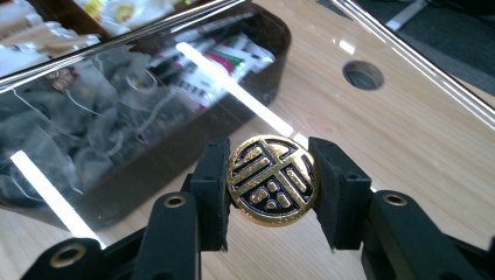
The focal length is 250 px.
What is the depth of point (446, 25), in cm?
148.6
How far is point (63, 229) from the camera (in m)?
0.189
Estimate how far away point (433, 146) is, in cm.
25.6
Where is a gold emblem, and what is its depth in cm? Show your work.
Pixel: (272, 176)
Opposite edges: (272, 135), (272, 225)
Apparent size = 225 - 135 = 90 px
True size ≈ 3.1 cm
Distance = focal length × true size / apparent size = 250 × 3.1 / 90 = 8.6 cm
